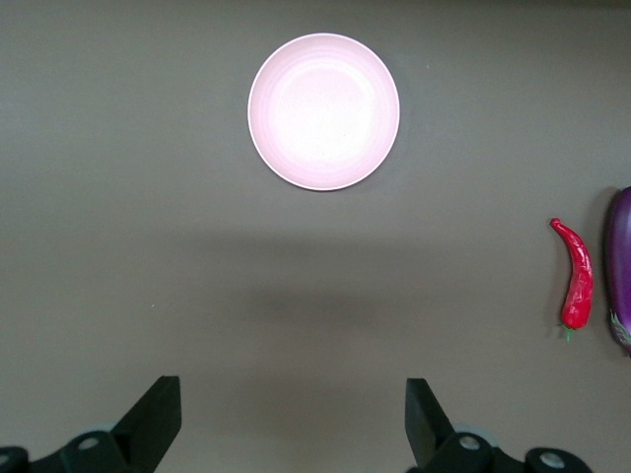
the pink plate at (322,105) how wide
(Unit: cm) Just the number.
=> 19.7
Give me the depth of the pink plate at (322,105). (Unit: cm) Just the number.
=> 51.0
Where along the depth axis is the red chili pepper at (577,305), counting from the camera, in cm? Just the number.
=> 53.6
